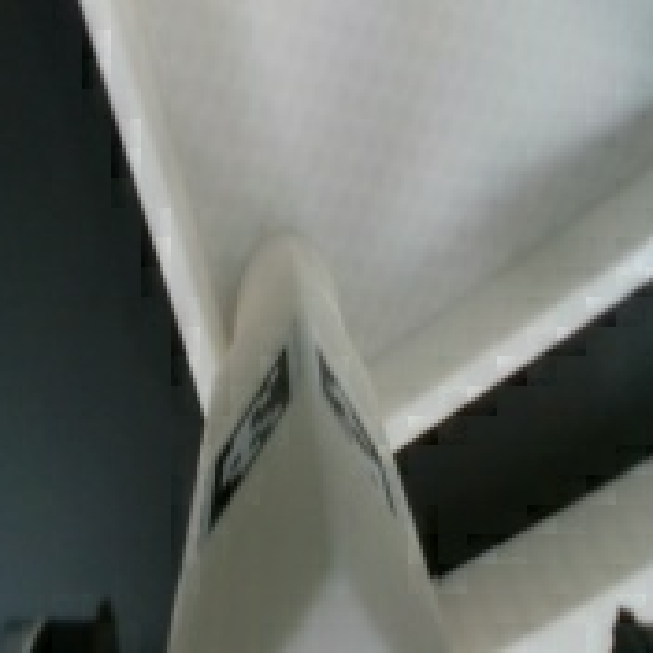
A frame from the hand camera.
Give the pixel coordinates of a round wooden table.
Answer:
not in this picture
Report the depth value at the surface at (x=628, y=487). Use cm. Round it.
Answer:
22 cm
Less than 32 cm between the lens and the surface at (x=543, y=213)? True or false?
Answer:
true
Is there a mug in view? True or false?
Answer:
false
At which pixel can you see a leg, and how far away, in cm?
Answer:
(x=294, y=499), 7 cm
